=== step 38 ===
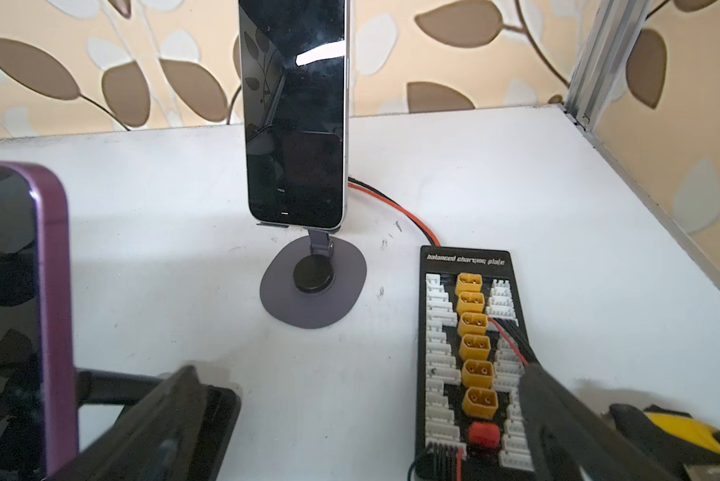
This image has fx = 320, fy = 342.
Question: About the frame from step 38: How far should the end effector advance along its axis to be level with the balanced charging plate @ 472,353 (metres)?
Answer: About 0.069 meters.

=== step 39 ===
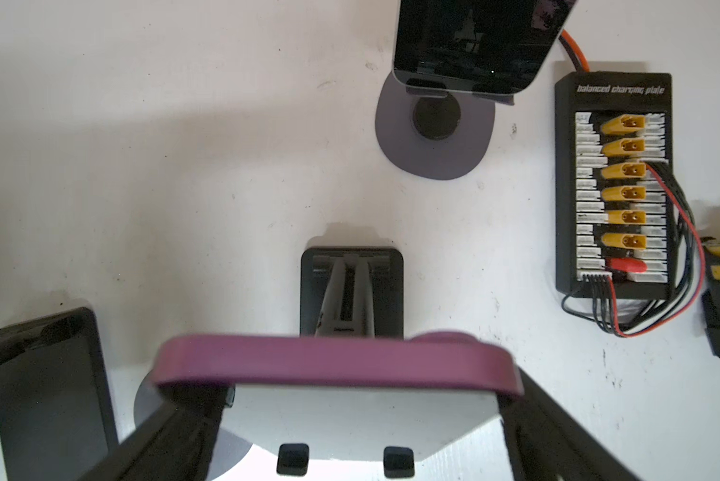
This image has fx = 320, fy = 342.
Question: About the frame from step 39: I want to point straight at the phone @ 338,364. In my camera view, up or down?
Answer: Up.

